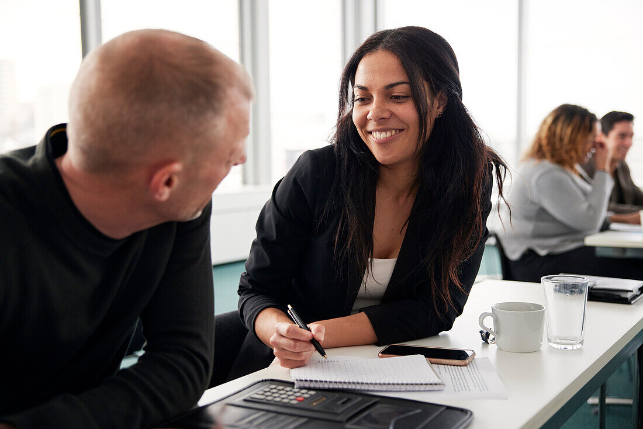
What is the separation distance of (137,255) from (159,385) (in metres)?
0.21

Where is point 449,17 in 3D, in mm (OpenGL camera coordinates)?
(1595, 2463, -7598)

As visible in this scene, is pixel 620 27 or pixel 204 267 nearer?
pixel 204 267

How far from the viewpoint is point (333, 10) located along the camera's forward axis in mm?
7215

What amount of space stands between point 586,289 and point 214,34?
5179 mm

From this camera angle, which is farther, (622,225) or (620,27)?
(620,27)

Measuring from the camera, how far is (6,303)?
2.73 feet

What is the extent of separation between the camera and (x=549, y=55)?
7.31 m

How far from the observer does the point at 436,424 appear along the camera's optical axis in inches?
33.6

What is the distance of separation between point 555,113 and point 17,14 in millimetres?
3704

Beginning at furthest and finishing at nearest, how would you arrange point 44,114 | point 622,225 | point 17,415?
point 44,114 > point 622,225 > point 17,415

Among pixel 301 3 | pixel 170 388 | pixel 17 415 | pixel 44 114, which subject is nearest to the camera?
pixel 17 415

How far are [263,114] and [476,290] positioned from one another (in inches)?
184

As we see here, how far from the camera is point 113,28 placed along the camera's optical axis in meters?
4.89

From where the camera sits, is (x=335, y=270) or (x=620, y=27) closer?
(x=335, y=270)

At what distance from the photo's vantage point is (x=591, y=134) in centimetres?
343

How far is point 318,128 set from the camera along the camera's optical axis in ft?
23.3

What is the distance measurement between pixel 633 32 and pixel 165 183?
7.17 m

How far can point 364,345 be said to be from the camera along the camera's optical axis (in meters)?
1.34

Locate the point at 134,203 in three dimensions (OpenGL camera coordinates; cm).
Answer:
(-27, 2, -87)

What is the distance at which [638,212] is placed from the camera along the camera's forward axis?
4.00m

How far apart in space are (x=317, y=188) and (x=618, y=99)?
250 inches

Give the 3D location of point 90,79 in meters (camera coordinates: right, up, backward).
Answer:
(-0.30, 0.18, -0.80)
